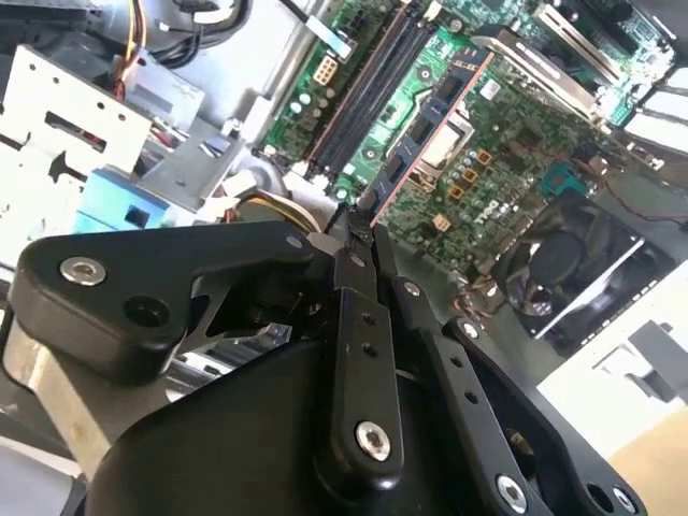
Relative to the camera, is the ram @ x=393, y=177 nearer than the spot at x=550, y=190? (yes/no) yes
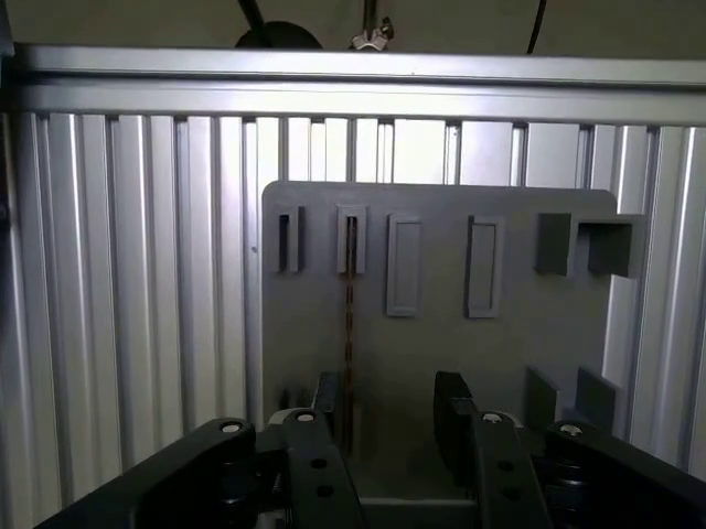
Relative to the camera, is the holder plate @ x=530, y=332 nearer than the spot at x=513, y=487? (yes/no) no
